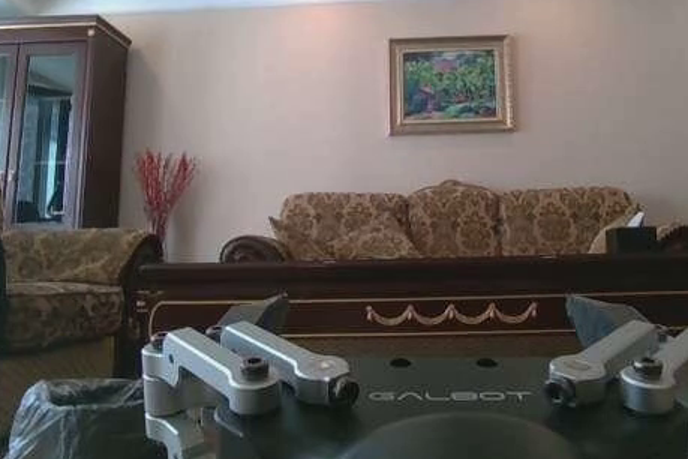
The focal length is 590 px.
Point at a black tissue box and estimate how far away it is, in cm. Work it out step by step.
Position in the image: (622, 239)
Edge pixels: (606, 240), (657, 240)
Size in pixels = 657 - 606 = 51 px
Physical size ≈ 14.6 cm
Distance from the camera = focal length · physical size / size in pixels = 590 · 14.6 / 51 = 168.9 cm
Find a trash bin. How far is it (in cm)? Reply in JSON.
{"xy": [80, 441], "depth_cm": 94.1}
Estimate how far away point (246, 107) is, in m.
3.91
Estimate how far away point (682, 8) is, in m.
3.83
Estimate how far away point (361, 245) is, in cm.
318.4
